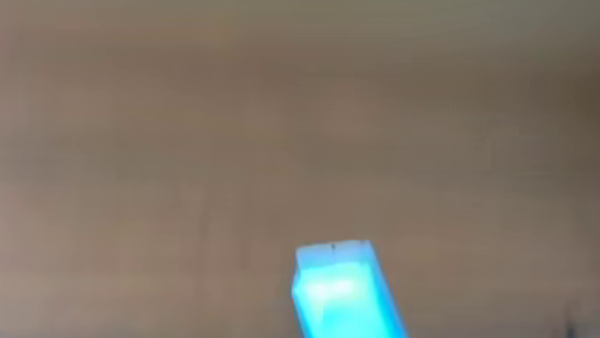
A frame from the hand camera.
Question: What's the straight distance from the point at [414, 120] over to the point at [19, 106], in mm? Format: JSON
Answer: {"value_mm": 389}

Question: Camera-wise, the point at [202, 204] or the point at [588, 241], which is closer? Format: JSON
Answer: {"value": "point at [202, 204]"}

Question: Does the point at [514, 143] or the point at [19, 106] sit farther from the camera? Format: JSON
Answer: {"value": "point at [514, 143]"}

